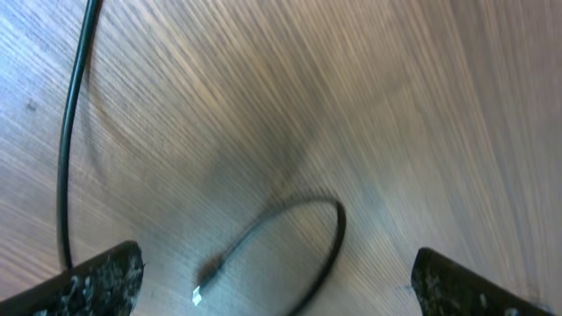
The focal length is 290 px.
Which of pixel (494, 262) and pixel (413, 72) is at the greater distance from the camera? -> Pixel (494, 262).
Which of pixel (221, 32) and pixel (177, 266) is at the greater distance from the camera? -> Pixel (177, 266).
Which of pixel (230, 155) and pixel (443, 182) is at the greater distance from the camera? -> Pixel (443, 182).
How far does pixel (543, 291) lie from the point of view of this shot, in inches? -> Approximately 12.8 inches.
